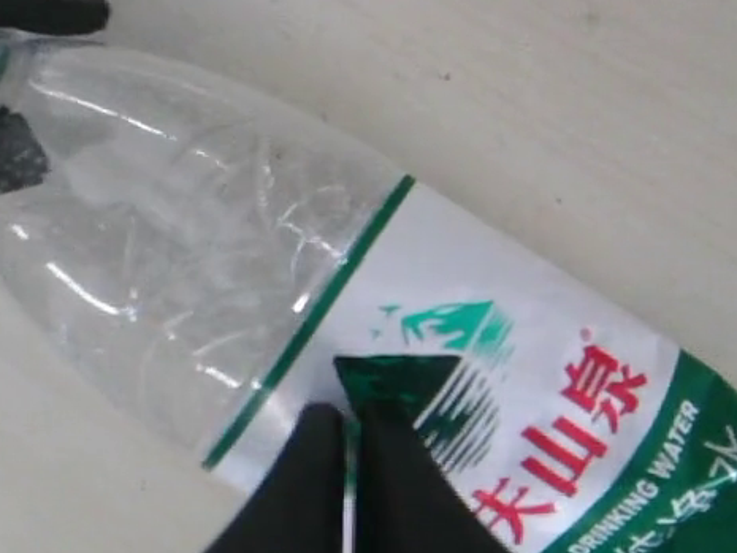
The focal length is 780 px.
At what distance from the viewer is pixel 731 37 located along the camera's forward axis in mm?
144

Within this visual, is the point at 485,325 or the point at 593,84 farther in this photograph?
the point at 593,84

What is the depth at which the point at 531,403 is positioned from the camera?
12.0 cm

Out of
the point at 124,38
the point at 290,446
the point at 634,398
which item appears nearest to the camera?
the point at 290,446

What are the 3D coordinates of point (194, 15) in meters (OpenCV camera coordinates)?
(-0.038, -0.056, 0.167)

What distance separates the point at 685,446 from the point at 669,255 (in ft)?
0.149

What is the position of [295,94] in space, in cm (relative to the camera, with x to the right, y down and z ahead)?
(-1.6, -3.9, 16.5)

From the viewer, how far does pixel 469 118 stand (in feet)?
0.515

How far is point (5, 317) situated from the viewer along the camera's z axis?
0.192m

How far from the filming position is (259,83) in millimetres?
166

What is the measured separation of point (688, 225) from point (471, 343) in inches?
2.28

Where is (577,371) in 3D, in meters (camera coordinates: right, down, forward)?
(0.032, 0.015, 0.121)

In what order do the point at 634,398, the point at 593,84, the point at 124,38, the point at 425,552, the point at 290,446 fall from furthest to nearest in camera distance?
the point at 124,38 > the point at 593,84 > the point at 634,398 > the point at 290,446 > the point at 425,552

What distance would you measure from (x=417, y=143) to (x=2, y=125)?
80 mm

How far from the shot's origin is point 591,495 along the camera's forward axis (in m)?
0.120

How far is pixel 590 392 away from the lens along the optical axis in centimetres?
12.1

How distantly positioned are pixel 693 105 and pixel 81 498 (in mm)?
166

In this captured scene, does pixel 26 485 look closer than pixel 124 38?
No

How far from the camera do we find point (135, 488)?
0.193m

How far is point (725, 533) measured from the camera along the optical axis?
0.399 ft

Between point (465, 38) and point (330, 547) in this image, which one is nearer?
point (330, 547)

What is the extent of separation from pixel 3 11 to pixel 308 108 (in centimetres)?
6.0

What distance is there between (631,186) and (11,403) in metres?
0.155
